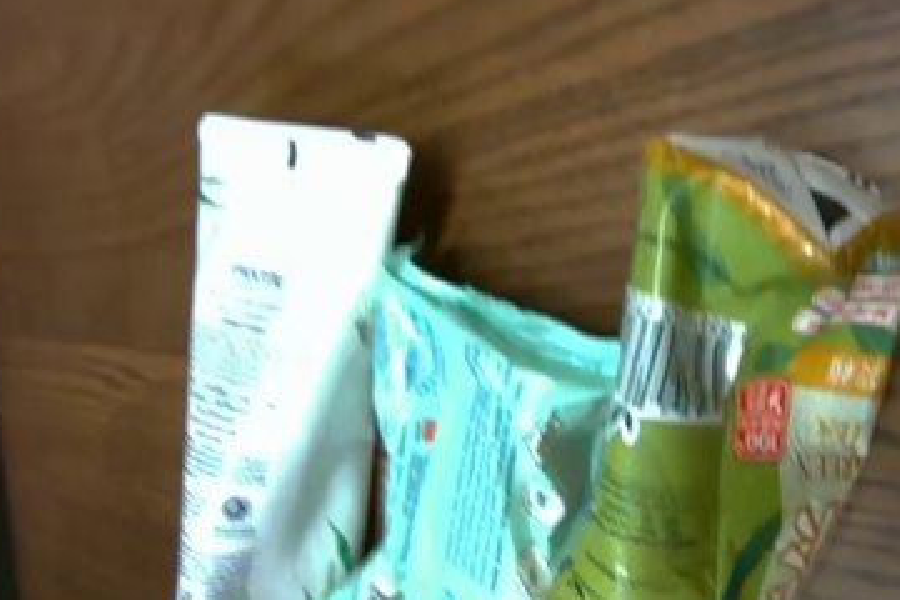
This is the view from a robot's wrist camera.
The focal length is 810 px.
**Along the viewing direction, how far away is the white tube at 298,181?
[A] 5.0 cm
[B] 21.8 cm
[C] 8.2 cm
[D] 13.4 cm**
B

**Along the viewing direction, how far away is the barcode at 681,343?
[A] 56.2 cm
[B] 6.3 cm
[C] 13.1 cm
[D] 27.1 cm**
C

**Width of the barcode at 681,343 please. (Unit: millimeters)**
19 mm

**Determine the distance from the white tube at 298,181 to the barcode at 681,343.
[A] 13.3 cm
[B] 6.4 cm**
A

